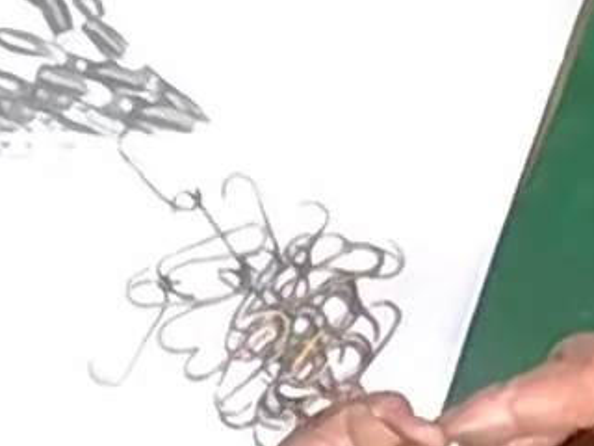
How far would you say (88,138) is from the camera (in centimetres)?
47.5

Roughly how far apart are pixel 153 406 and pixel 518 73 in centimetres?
20.2

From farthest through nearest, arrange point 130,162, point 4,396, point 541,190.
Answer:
1. point 541,190
2. point 130,162
3. point 4,396

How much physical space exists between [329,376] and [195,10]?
0.163 meters

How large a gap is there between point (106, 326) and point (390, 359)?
0.330ft

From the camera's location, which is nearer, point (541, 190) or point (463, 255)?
point (463, 255)

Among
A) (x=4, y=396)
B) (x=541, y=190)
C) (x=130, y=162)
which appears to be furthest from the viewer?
(x=541, y=190)

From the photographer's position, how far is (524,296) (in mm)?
1336

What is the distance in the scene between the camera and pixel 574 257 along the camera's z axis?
1.357m

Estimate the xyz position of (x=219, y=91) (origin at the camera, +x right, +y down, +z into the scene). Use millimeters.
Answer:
(-30, -50, 488)

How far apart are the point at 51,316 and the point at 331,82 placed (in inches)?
5.74

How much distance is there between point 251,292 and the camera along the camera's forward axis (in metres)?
0.451

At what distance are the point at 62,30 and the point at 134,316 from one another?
126mm

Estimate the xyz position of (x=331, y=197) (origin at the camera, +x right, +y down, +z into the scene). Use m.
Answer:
(0.013, -0.009, 0.471)

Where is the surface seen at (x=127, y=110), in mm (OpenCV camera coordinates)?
(-65, -43, 482)

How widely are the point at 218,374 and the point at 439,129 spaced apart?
0.133 meters

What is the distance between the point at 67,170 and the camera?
0.469 meters

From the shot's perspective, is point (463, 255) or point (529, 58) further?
point (529, 58)

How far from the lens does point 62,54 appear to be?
49.2 centimetres

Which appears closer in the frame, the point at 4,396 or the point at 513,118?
the point at 4,396

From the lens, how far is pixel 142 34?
0.498 metres

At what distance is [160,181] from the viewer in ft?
1.538

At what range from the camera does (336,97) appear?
1.625 ft
